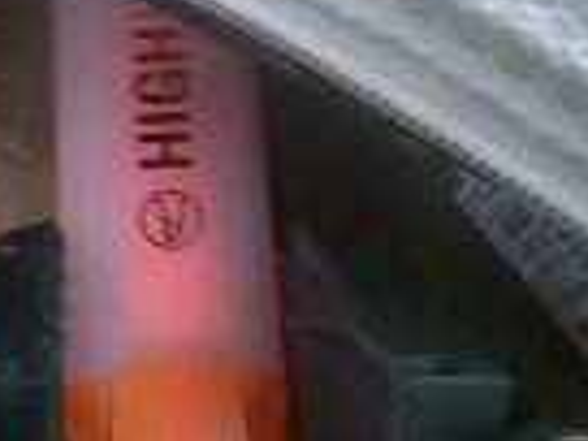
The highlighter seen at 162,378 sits 8 centimeters from the camera.
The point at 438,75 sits 7 centimeters from the camera.
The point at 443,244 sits 12 centimeters from the camera.
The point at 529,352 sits 12 centimeters from the camera.
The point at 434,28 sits 7 centimeters from the camera.
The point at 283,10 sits 7 centimeters from the camera.
